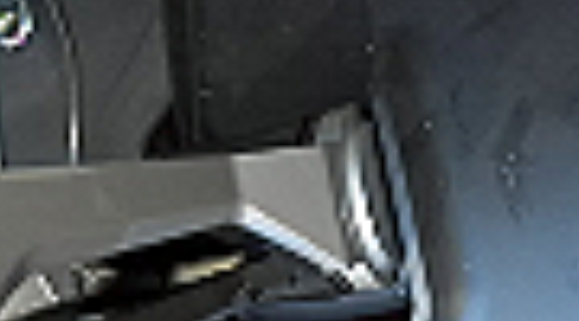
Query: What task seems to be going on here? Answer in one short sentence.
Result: The task isn't clear, as the blurry close-up shows only a grey bar and dark surfaces.
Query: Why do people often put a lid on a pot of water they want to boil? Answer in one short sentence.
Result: The lid keeps heat in, so the water boils sooner.
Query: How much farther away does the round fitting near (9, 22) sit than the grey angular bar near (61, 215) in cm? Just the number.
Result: 41.4
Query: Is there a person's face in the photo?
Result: No, there isn't.
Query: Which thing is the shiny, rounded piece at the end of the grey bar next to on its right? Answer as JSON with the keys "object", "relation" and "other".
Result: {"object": "shiny rounded piece", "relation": "next to", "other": "dark bluish surface"}
